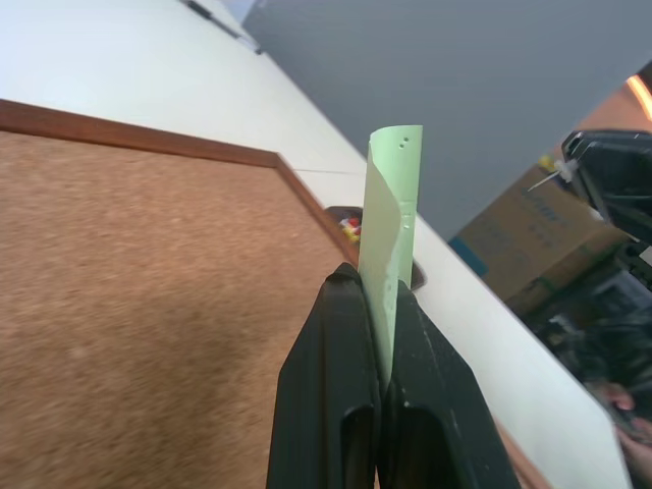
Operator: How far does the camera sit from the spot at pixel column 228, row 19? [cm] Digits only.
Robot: 60.6
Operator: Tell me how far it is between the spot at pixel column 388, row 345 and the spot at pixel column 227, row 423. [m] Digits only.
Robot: 0.083
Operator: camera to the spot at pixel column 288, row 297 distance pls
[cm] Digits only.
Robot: 19.5
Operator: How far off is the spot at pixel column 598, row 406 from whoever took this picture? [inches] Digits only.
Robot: 20.1
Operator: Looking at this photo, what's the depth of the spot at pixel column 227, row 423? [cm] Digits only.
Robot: 12.7
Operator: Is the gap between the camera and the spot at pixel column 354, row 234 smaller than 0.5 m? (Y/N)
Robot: Y
